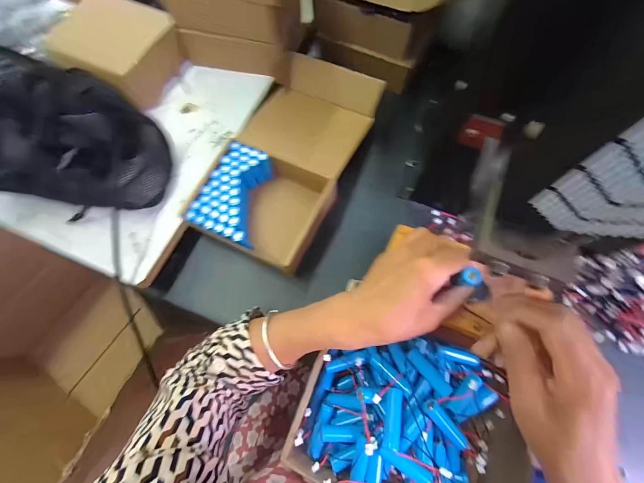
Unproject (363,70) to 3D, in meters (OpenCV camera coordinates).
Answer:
(0.068, -0.283, 0.464)

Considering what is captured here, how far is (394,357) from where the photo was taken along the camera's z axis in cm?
29.2

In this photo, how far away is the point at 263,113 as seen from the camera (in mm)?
439

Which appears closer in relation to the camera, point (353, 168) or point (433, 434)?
point (433, 434)

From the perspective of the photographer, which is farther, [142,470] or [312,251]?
[312,251]

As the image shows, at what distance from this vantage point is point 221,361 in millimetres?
273

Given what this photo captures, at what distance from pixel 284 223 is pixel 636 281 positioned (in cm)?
43.8

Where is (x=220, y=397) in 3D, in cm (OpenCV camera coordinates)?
(-9.6, 14.8, 26.6)

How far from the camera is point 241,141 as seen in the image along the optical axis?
398 mm

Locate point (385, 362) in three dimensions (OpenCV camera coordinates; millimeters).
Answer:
(66, 127, 294)

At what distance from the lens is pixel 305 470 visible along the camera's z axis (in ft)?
0.858

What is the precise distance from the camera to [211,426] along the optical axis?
0.779 feet

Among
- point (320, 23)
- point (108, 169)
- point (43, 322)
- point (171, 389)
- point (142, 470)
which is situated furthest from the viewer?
point (43, 322)

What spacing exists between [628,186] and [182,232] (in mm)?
411

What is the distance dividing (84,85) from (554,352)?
54.4 cm

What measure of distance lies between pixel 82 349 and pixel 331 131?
25.66 inches

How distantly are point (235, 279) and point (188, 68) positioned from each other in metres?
0.350

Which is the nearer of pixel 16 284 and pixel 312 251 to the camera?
pixel 312 251

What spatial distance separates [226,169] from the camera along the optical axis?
38.2 cm

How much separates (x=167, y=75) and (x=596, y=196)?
1.758ft

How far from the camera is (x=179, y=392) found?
244mm

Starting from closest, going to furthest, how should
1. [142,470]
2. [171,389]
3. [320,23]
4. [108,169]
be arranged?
[142,470]
[171,389]
[108,169]
[320,23]

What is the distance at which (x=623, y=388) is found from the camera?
0.322 m
